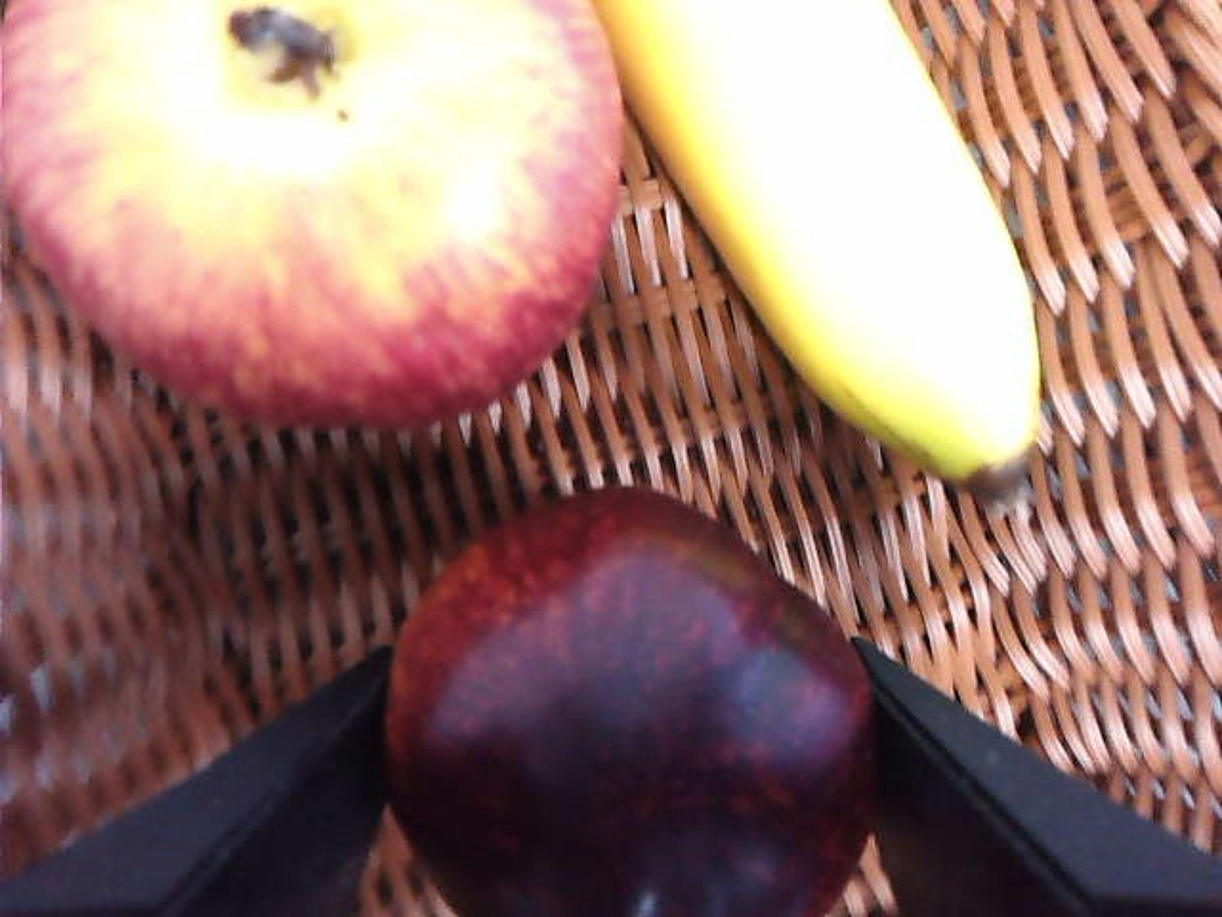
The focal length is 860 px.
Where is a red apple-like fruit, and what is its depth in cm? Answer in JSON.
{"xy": [631, 734], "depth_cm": 8.9}
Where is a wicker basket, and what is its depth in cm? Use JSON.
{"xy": [201, 562], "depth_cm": 14.0}
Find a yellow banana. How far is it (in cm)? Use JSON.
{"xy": [795, 119], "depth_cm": 11.6}
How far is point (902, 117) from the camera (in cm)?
11.7
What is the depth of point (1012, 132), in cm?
13.4
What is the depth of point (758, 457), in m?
0.156
